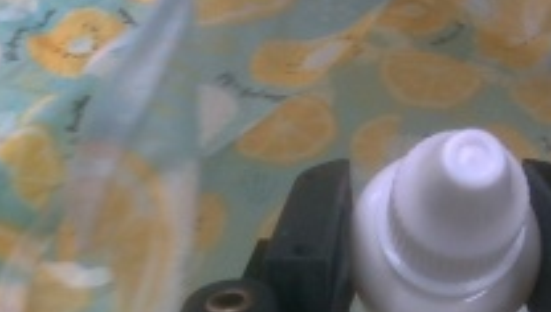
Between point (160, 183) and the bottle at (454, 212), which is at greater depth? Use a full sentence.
Between point (160, 183) and the bottle at (454, 212), the more distant from the lens is point (160, 183).

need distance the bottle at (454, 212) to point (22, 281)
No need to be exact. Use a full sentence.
The real-world distance between the bottle at (454, 212) and point (22, 281) is approximately 21 cm.

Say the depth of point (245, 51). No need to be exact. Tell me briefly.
Looking through the camera, point (245, 51) is about 29 cm away.

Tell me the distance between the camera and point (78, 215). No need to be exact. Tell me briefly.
The camera is separated from point (78, 215) by 26 cm.

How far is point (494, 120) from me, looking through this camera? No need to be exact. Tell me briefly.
The depth at point (494, 120) is 24 cm.

